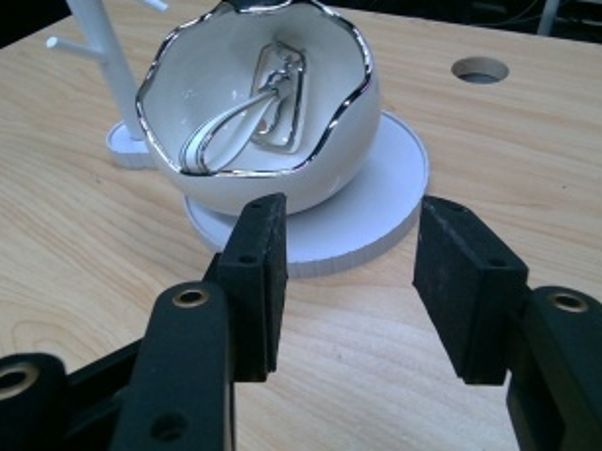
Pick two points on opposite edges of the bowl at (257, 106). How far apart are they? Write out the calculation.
Actual size: about 13.0 cm
Edge pixels: (138, 108), (379, 100)
Apparent size = sqrt((379 - 138)^2 + (108 - 100)^2) = 241 px
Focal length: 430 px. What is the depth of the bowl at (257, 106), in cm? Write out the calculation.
Depth = focal length * actual size / apparent size = 430 * 13.0 / 241 = 23.2 cm
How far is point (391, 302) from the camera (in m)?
0.231
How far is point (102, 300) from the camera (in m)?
0.251
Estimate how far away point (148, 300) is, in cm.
24.7
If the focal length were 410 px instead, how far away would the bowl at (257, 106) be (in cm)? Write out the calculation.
Depth = focal length * actual size / apparent size = 410 * 13.0 / 241 = 22.1 cm
